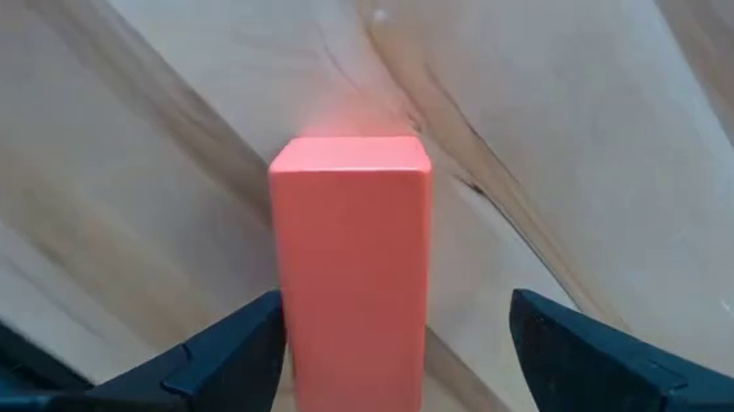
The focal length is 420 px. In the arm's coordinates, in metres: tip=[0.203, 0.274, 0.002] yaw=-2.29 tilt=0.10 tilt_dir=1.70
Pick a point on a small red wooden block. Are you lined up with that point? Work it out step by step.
Small red wooden block: at (349, 276)
Where the gripper would land: (403, 307)
Error right in the picture: about -0.013 m
Error up in the picture: about 0.021 m
Picture right, in the arm's axes = (cos(yaw), sin(yaw)) = (cos(-2.29), sin(-2.29)) = (-0.659, -0.752)
Picture up, in the arm's axes = (-sin(yaw), cos(yaw)) = (0.752, -0.659)
Move = error right * picture right + error up * picture up = -0.013 * (-0.659, -0.752) + 0.021 * (0.752, -0.659) = (0.024, -0.004) m
Target = tip + move = (0.203, 0.274) + (0.024, -0.004) = (0.227, 0.270) m
Length of the move = sqrt(0.024^2 + (-0.004)^2) = 0.024 m
Lined up (within 0.02 m)? 0.024 >= 0.02, so no
